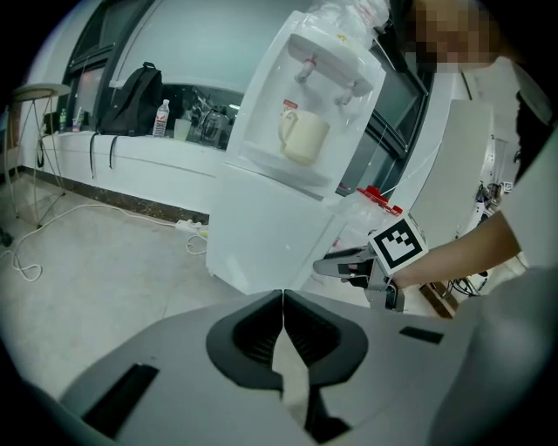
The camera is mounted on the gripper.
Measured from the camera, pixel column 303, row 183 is 12.3 inches away.
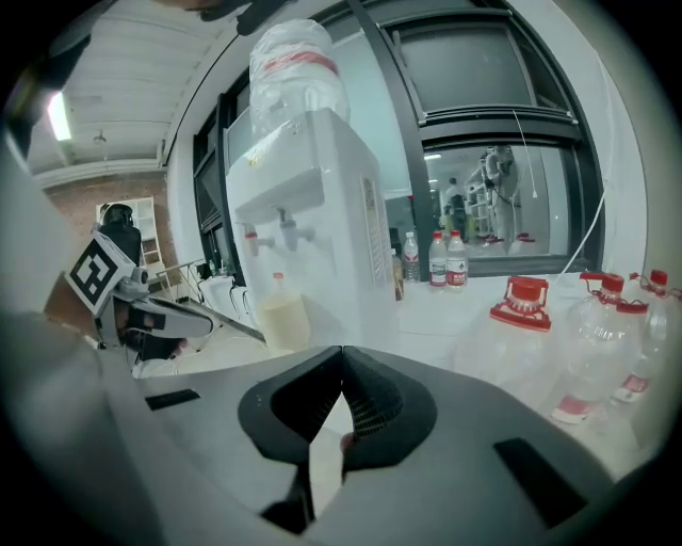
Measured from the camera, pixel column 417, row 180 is 23.2 inches away.
